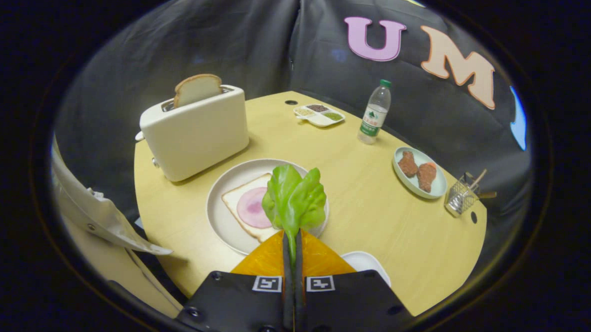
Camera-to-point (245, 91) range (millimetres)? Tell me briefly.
Somewhere near 847 millimetres.
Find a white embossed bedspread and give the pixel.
This photo doesn't show any white embossed bedspread.
